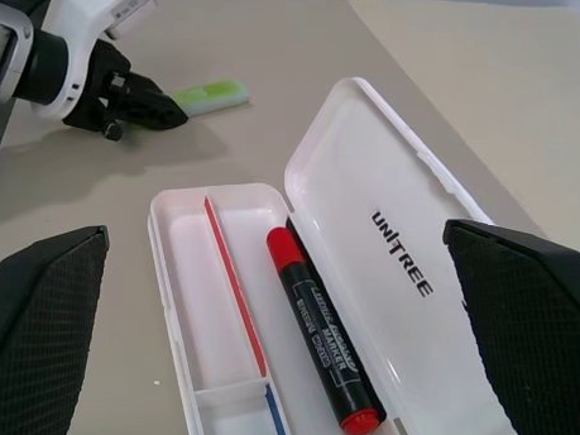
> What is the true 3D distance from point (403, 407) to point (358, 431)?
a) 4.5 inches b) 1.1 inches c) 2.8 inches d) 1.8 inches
b
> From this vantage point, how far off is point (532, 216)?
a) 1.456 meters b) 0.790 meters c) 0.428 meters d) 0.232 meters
c
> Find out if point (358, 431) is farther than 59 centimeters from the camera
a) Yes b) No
b
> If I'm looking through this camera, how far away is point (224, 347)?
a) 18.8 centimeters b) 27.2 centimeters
b
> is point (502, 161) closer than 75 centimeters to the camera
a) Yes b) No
a
